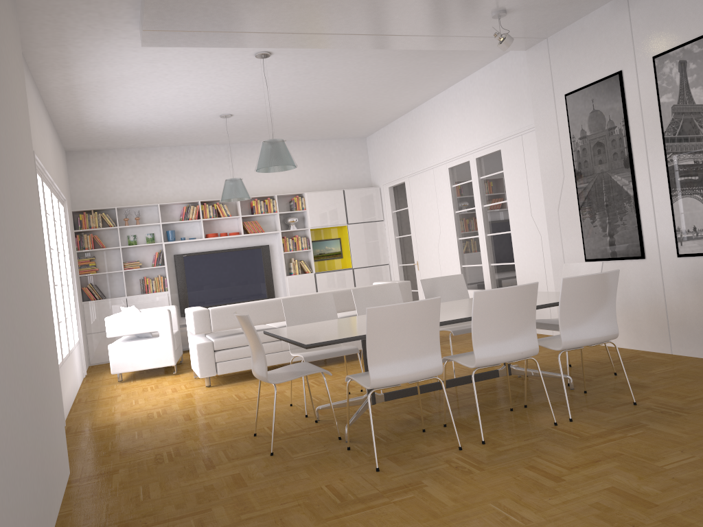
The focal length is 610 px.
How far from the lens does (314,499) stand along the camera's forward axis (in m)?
3.14

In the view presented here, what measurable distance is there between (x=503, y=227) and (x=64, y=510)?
6154 mm

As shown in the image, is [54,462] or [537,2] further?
[537,2]

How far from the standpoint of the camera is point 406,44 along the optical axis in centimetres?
625

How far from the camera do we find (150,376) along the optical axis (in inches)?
309

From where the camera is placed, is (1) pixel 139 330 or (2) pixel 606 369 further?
(1) pixel 139 330

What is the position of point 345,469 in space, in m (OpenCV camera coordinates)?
(-0.03, 1.27, 3.53)

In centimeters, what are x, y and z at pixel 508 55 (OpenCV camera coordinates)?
(193, -240, 751)

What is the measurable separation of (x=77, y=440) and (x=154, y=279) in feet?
18.3

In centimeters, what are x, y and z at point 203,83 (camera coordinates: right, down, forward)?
(-177, -201, 730)

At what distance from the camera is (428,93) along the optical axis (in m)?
9.06

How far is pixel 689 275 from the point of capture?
207 inches

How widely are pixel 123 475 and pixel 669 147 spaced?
502 cm

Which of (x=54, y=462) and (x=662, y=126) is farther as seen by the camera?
(x=662, y=126)

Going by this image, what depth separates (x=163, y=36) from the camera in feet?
17.4

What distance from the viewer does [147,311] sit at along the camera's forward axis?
8.50 m

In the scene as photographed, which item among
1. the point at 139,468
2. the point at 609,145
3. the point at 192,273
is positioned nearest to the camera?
the point at 139,468

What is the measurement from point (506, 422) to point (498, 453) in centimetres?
60

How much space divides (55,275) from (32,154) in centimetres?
316

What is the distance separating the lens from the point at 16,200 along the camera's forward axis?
3186mm

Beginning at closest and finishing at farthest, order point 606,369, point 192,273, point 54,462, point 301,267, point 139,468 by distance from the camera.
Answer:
1. point 54,462
2. point 139,468
3. point 606,369
4. point 192,273
5. point 301,267

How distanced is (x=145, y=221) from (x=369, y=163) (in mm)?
4329

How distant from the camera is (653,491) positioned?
9.06ft
